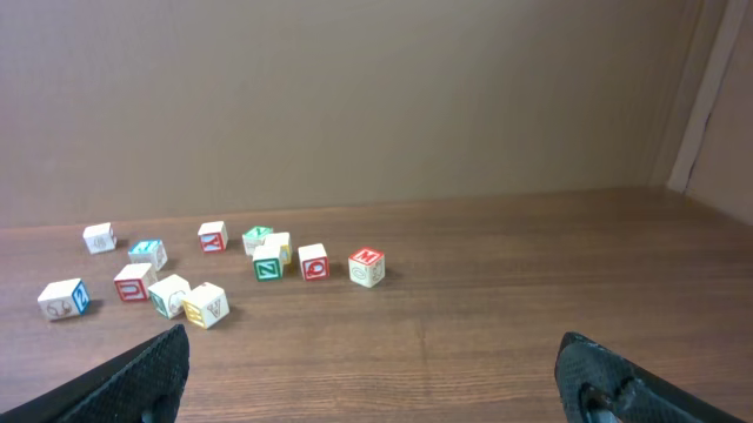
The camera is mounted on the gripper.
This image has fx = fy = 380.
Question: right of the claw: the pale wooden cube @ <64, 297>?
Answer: Nope

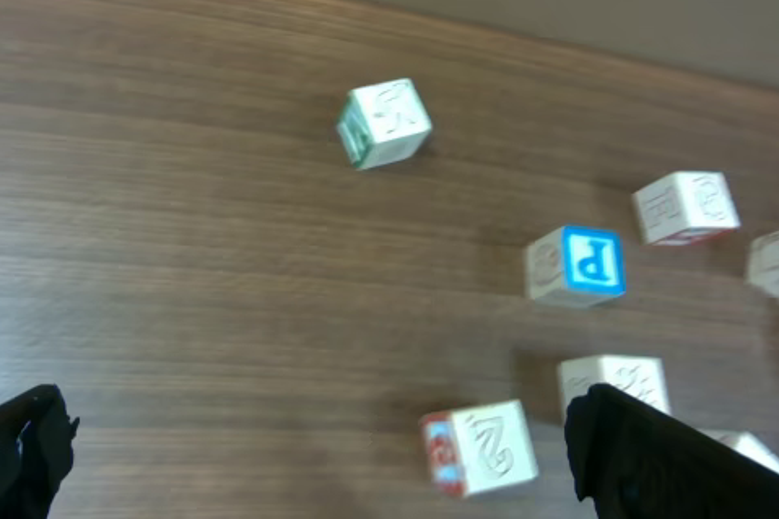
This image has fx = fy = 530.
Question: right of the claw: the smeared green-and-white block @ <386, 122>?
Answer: Yep

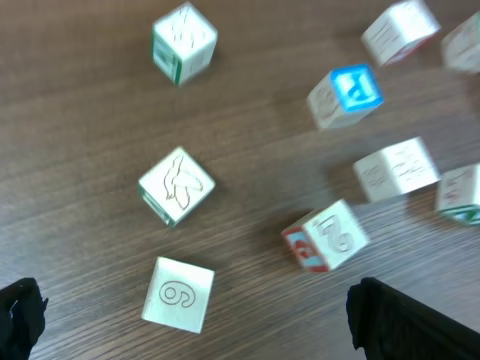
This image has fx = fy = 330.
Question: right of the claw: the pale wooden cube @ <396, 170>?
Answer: Yep

